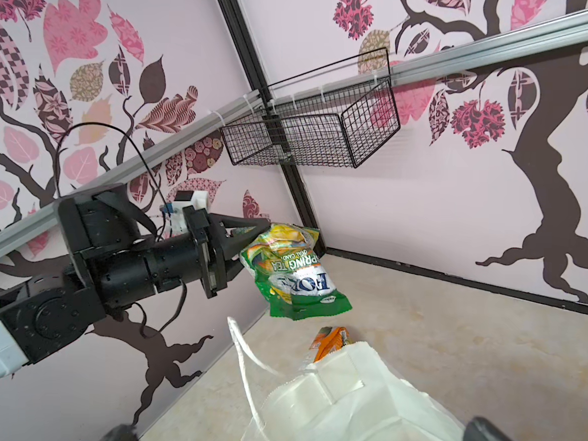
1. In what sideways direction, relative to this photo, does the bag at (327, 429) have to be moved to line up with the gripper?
left
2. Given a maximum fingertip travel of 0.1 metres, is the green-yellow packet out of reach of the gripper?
Yes.
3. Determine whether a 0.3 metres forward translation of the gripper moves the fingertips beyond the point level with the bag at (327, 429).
Yes.
